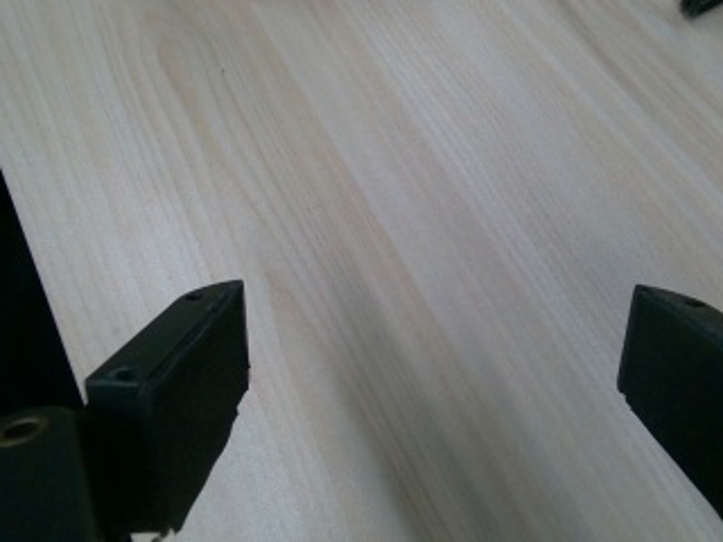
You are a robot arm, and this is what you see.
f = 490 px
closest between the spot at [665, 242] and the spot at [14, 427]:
the spot at [14, 427]
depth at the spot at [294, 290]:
156 mm
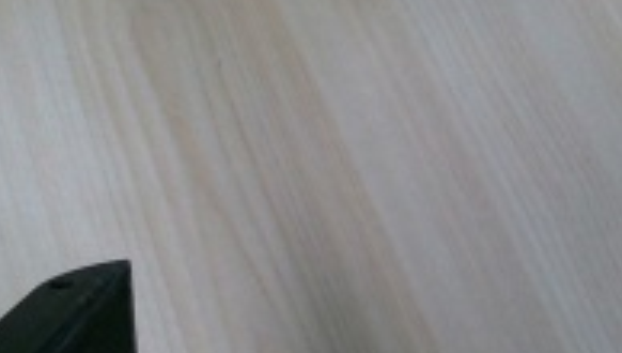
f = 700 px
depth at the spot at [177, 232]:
177 mm
